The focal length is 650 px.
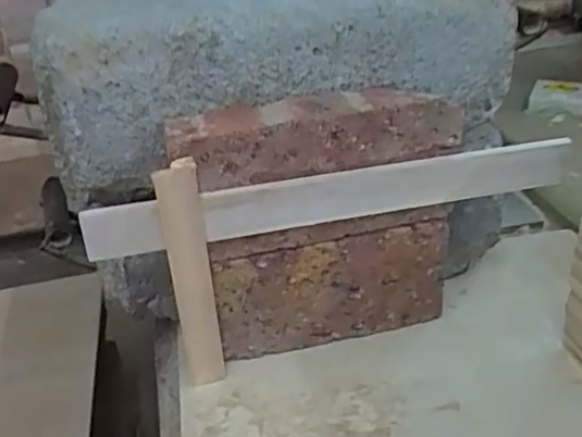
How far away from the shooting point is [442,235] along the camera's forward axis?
20.31 inches

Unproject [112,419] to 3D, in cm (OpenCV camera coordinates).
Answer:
(-33.3, 37.4, 120.1)

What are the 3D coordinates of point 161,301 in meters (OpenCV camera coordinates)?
(-0.109, 0.070, 0.544)

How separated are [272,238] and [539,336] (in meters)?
0.238

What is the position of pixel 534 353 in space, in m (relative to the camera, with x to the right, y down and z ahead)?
(0.193, 0.107, 0.521)

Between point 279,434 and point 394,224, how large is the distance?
0.577ft

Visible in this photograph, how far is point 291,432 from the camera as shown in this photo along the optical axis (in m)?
0.467

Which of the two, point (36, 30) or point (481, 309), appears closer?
point (36, 30)

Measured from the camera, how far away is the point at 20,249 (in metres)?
2.022

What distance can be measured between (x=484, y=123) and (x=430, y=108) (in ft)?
0.330

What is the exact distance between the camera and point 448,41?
49.1cm

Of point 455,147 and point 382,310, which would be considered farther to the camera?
point 382,310

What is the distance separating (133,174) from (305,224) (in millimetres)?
129

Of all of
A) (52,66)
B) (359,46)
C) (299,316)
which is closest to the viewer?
(52,66)

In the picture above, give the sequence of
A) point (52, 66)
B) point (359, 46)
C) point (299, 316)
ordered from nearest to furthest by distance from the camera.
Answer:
point (52, 66) → point (359, 46) → point (299, 316)

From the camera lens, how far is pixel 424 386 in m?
0.498

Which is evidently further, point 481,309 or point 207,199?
point 481,309

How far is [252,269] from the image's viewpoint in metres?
0.488

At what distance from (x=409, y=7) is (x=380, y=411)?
0.946 ft

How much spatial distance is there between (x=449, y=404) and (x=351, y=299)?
0.110 m

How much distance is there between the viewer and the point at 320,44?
0.462m

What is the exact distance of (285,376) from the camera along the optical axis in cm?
51.8

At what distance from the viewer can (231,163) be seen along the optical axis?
0.440 meters
